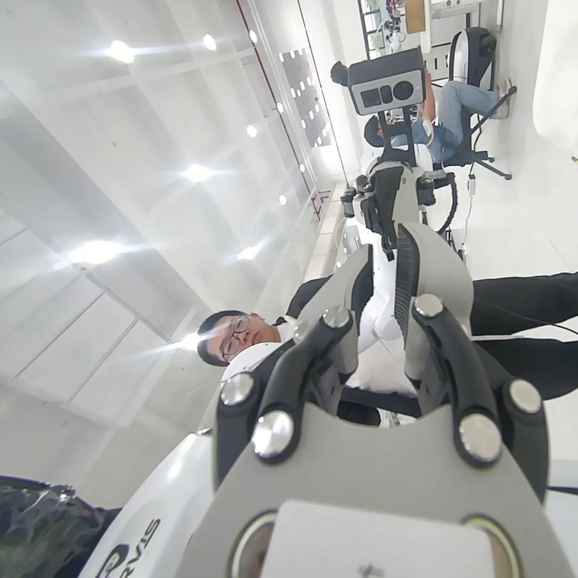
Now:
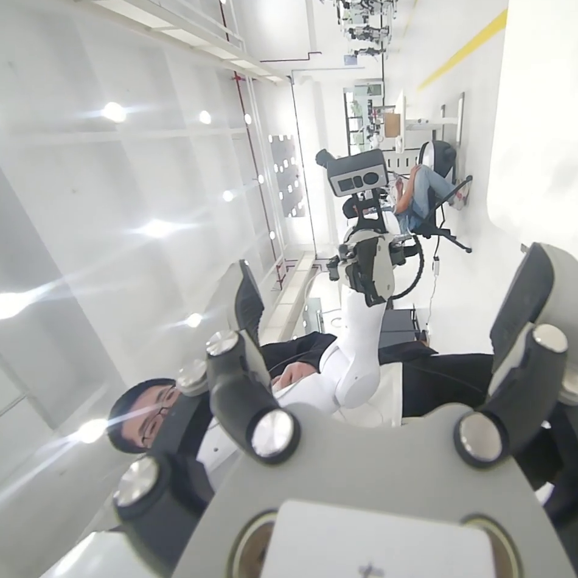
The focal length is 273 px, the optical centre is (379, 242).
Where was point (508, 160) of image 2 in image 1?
[567, 42]
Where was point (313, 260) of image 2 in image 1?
[346, 189]
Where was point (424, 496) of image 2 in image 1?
on the gripper
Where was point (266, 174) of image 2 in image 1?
[285, 101]
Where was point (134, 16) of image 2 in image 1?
out of view
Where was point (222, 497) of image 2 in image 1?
on the gripper
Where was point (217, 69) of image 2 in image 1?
out of view
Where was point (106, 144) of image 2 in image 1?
[125, 90]
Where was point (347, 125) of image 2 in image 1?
[363, 24]
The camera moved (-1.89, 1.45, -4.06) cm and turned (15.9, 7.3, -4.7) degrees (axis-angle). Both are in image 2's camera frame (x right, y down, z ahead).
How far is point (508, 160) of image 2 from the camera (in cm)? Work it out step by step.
Match in image 1: (567, 42)
Lens distortion: small
Corrected for the turn = (567, 42) rotated by (-15.9, -7.3, 4.7) degrees = (509, 161)
Parallax in x = 509 - 508 = 1 px, too small to triangulate
Depth ≈ 47.0 cm
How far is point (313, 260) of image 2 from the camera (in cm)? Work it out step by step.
Match in image 1: (346, 189)
Lens distortion: small
Corrected for the turn = (346, 189) rotated by (-15.9, -7.3, 4.7) degrees = (312, 261)
Parallax in x = 312 - 313 = -1 px, too small to triangulate
Depth ≈ 726.7 cm
